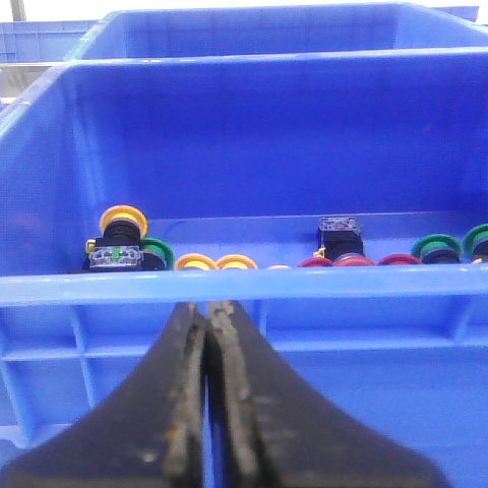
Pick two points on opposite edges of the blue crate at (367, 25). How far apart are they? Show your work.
Actual size ≈ 41.8 cm
Edge pixels: (85, 36), (472, 24)
Apparent size = sqrt((472 - 85)^2 + (36 - 24)^2) = 387 px
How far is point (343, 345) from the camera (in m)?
0.179
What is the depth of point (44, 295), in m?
0.165
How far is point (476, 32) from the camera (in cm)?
52.0
